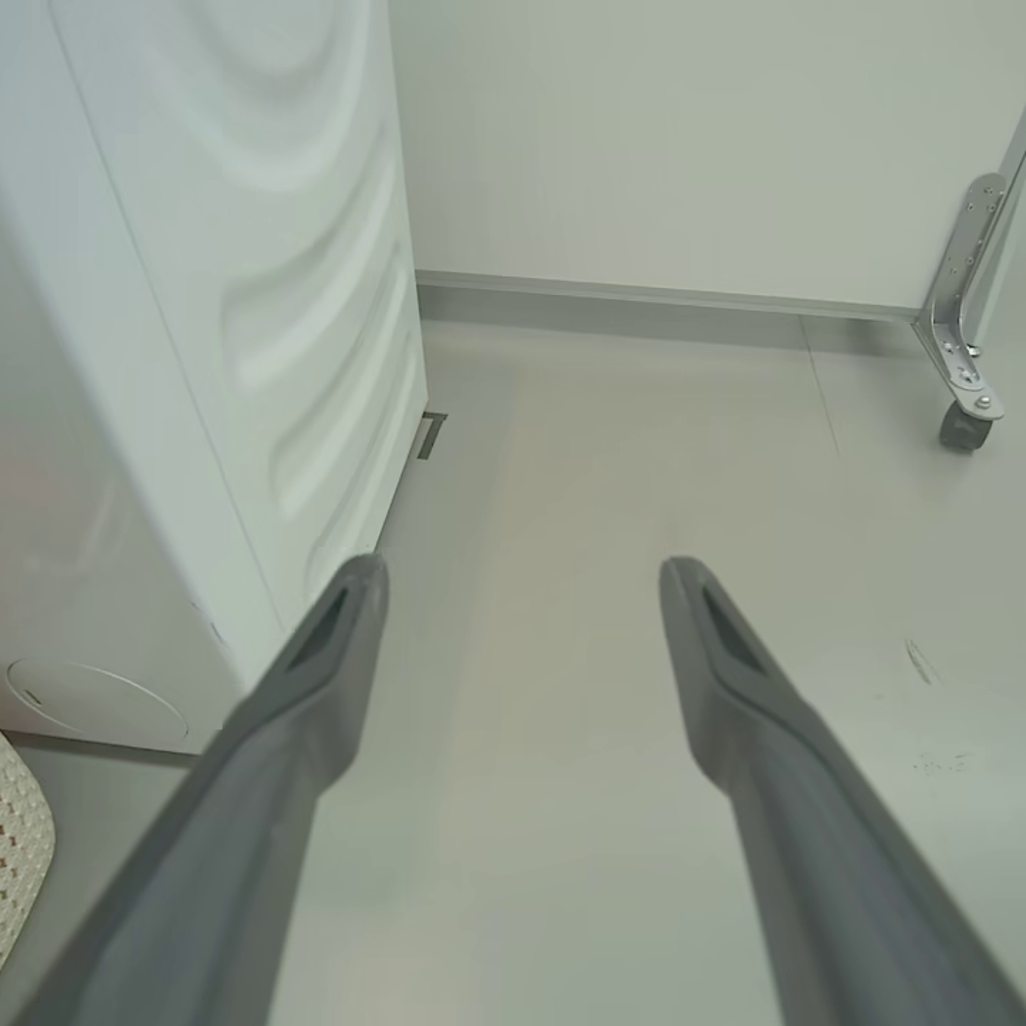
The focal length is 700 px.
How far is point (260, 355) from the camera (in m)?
0.369
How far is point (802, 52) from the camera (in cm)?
63.3
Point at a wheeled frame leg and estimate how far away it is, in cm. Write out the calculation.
Position in the image: (973, 411)
Opposite edges: (957, 449), (960, 211)
Size in the image = sqrt((960 - 957)^2 + (449 - 211)^2) = 238 px
Physical size ≈ 25.0 cm
Depth = focal length * physical size / size in the image = 700 * 25.0 / 238 = 73.5 cm
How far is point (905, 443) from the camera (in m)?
0.735
